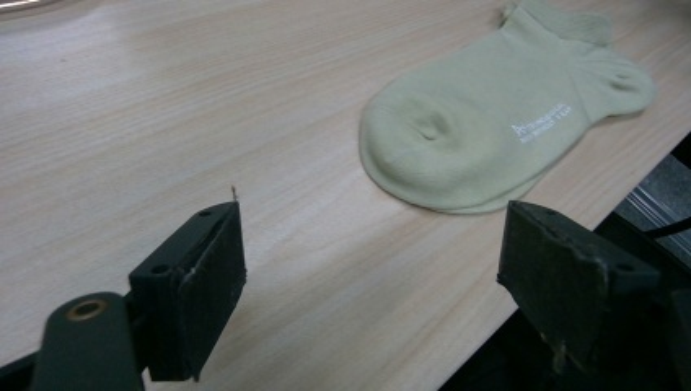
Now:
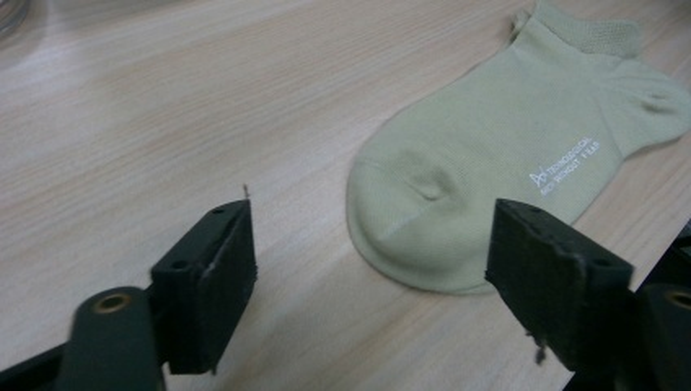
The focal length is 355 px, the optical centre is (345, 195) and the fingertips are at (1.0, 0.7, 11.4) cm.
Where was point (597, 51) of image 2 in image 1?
[572, 38]
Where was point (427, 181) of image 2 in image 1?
[427, 124]
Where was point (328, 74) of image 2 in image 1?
[344, 41]
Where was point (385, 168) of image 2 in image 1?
[393, 111]
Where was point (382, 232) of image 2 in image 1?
[388, 155]
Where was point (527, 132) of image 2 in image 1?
[511, 95]
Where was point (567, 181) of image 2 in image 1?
[544, 136]
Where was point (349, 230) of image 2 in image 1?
[361, 157]
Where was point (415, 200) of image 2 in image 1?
[416, 138]
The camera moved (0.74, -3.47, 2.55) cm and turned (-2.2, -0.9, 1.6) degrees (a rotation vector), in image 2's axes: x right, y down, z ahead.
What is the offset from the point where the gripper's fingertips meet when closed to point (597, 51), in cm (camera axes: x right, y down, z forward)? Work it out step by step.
In image 1: (572, 38)
Lens distortion: small
Corrected for the turn = (572, 38) rotated by (2.2, 0.9, -1.6) degrees = (579, 13)
Shift in y = 13 - 51 = -38 px
Pixels from centre = 13 - 195 = -182 px
Depth = (focal length * move down - pixels from centre * move ahead) / shift = (355 * (-3.47) - (-182) * 2.55) / (-38) = (-1231.85 - (-464.1)) / (-38) = -767.75 / (-38) = 20.2 cm
Right of the camera: about 14.5 cm
Down from the camera: about -8.3 cm
From the fingertips = (right, down, depth) - fingertips = (14.5, -8.3, 20.2) - (1.0, 0.7, 11.4) = (13.5, -9.0, 8.8) cm
Is that point where the fingertips would close? no
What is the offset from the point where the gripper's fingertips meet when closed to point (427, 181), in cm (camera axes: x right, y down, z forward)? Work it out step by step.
In image 1: (427, 124)
Lens distortion: small
Corrected for the turn = (427, 124) rotated by (2.2, 0.9, -1.6) degrees = (431, 107)
Shift in y = 107 - 181 = -74 px
Pixels from centre = 107 - 195 = -88 px
Depth = (focal length * move down - pixels from centre * move ahead) / shift = (355 * (-3.47) - (-88) * 2.55) / (-74) = (-1231.85 - (-224.4)) / (-74) = -1007.45 / (-74) = 13.6 cm
Right of the camera = (x - centre x) * depth / focal length = (427 - 345) * 13.6 / 355 = 3.1 cm
Down from the camera = (y - centre y) * depth / focal length = (181 - 195) * 13.6 / 355 = -0.5 cm
From the fingertips = (right, down, depth) - fingertips = (3.1, -0.5, 13.6) - (1.0, 0.7, 11.4) = (2.1, -1.2, 2.2) cm
Is that point where the fingertips would close? no
